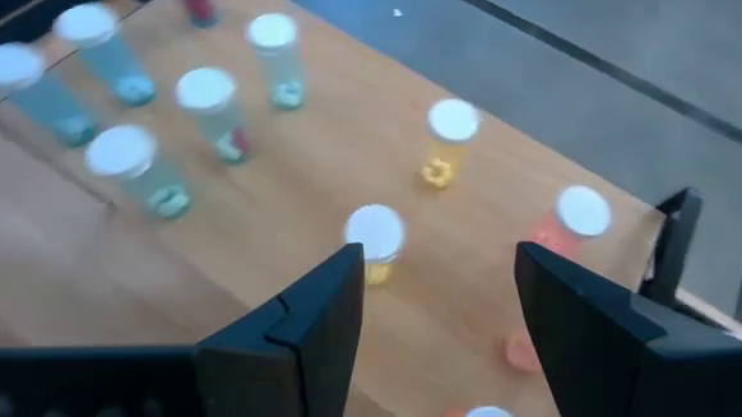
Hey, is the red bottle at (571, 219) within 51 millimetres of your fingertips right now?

No.

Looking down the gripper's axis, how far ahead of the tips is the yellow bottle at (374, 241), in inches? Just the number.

2.6

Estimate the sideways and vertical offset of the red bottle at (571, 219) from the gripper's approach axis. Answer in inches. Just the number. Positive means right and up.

2.7, -1.1

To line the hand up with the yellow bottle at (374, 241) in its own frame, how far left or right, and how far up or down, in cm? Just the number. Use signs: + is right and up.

-2.5, -3.0

